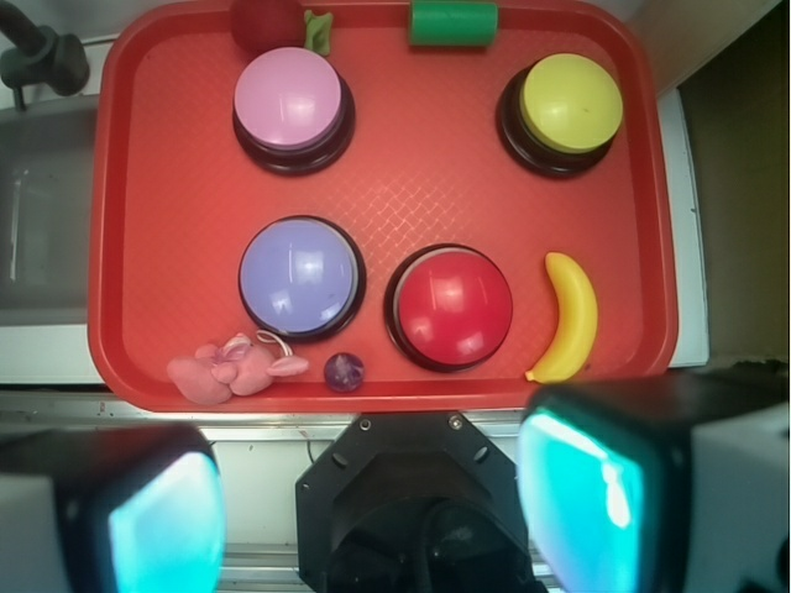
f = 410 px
[request] If this image were mirrored top-to-bottom, would the red plush ball then be to the left or right of the yellow button at [572, 105]?
[A] right
[B] left
[reply] [B]
[request] Suppose the image is rotated 180 degrees. Which of the red plush ball or the lavender-blue button at [300, 277] would end up nearer the top edge?
[A] the red plush ball
[B] the lavender-blue button
[reply] [B]
[request] Would the red plush ball be in the half of this photo touching the neighbouring image if the neighbour went on the left?
[A] yes
[B] no
[reply] [A]
[request] Of the two ends of the x-interval covering the yellow button at [572, 105] and the lavender-blue button at [300, 277], which, left or right, is set by the yellow button at [572, 105]?
[A] right
[B] left
[reply] [A]
